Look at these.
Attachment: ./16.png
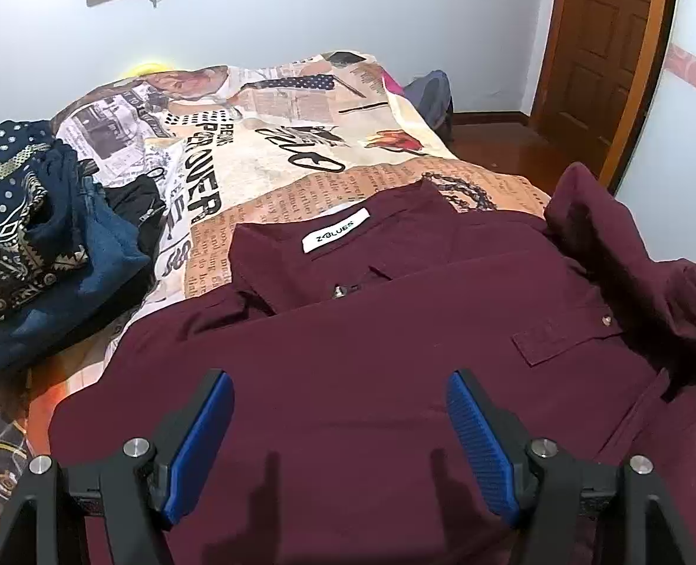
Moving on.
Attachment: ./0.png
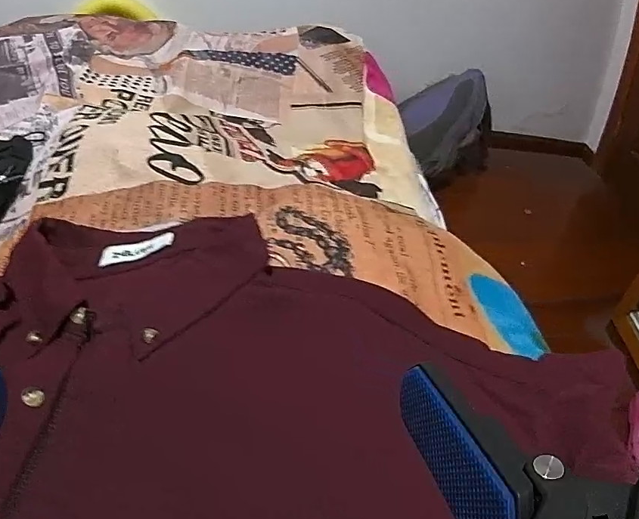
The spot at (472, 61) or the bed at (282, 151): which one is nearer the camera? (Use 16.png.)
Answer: bed at (282, 151)
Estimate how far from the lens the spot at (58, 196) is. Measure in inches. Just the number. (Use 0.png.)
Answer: 15.6
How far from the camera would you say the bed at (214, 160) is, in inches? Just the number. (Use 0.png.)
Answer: 16.9
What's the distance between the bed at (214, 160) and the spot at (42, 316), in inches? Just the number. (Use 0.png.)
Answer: 9.1
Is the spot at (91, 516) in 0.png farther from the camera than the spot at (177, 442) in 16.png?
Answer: Yes
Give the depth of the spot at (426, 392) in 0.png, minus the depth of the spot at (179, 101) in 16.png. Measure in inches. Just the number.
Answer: -18.7
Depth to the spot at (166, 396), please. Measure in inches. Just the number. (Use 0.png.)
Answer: 8.6
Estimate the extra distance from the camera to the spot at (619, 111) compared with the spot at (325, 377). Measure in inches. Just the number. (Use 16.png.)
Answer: 42.1
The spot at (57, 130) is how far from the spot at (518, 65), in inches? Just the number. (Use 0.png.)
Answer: 68.6
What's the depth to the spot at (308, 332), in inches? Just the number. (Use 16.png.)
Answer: 8.8
